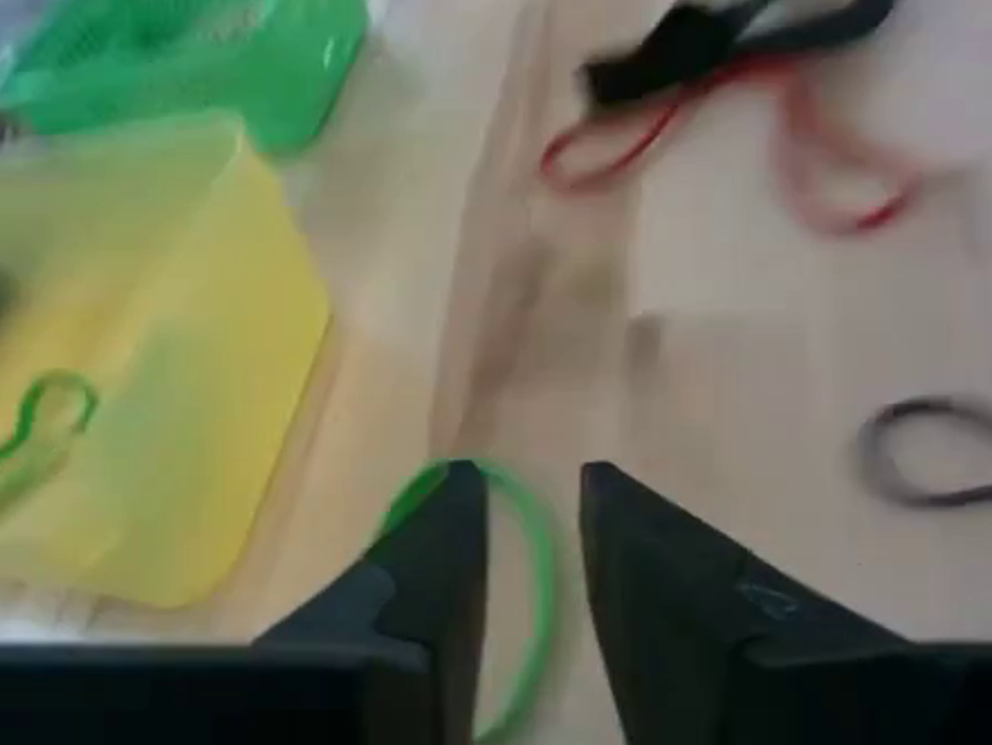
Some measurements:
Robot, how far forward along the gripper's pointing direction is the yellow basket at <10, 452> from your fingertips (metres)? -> 0.128
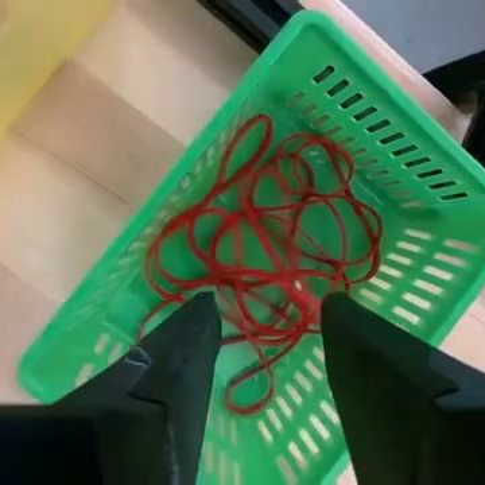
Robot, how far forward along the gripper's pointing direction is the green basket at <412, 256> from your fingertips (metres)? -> 0.081
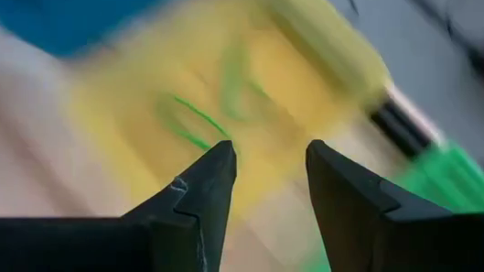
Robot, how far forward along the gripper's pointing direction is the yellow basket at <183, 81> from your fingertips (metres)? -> 0.153
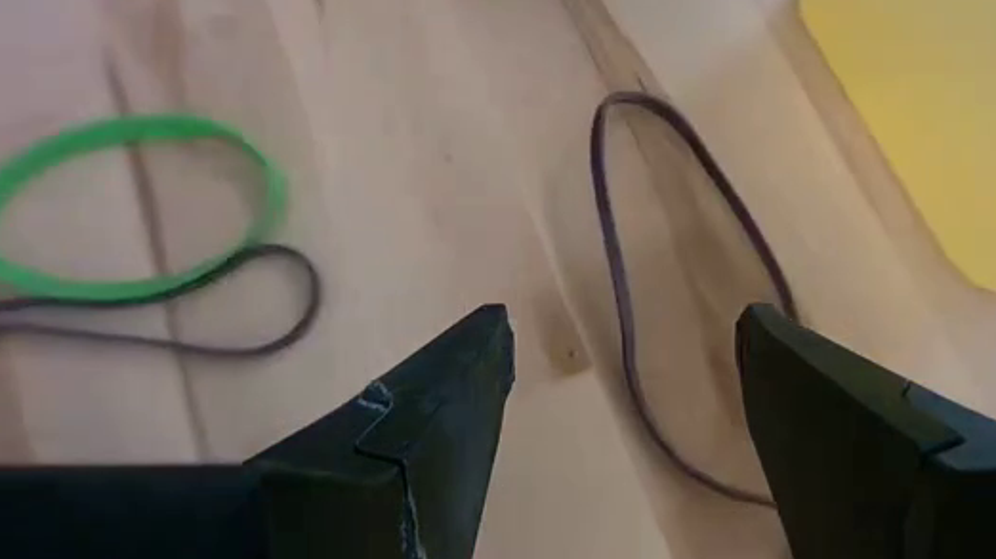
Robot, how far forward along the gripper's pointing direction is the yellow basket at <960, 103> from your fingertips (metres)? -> 0.044
